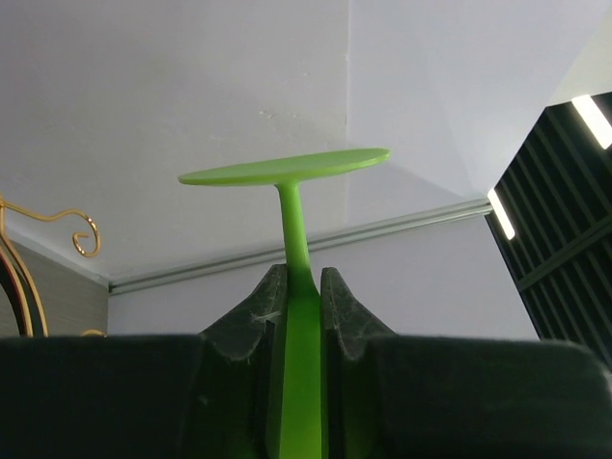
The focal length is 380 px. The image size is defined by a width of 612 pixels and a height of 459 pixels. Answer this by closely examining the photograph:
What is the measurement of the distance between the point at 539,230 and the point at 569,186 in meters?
0.423

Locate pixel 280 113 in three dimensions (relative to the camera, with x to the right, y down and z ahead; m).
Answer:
(-0.036, -0.164, 0.533)

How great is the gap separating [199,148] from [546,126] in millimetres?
2464

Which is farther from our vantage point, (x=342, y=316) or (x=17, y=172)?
(x=17, y=172)

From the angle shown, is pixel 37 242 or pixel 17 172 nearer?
pixel 17 172

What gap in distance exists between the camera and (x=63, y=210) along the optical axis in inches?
24.41

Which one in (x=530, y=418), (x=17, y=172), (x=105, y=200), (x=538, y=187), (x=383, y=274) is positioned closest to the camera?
(x=530, y=418)

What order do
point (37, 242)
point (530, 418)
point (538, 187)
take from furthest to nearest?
1. point (538, 187)
2. point (37, 242)
3. point (530, 418)

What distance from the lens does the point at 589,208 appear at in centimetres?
213.4

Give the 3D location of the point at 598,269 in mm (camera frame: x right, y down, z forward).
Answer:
(1679, 229, 2141)

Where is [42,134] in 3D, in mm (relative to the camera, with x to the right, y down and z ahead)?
(-333, -120, 474)

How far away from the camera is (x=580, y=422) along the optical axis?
30 millimetres

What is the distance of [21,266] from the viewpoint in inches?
10.56

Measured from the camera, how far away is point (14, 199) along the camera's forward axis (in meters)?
0.570

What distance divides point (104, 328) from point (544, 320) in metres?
2.884

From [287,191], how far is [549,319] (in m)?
3.088

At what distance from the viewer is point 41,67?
39.6 centimetres

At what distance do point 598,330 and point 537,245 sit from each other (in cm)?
63.3

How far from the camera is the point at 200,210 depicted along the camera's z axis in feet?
2.329

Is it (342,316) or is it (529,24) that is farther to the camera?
(529,24)

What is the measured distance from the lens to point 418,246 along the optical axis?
91.0cm

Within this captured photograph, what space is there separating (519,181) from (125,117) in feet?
9.176

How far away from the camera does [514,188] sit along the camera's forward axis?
2.716m
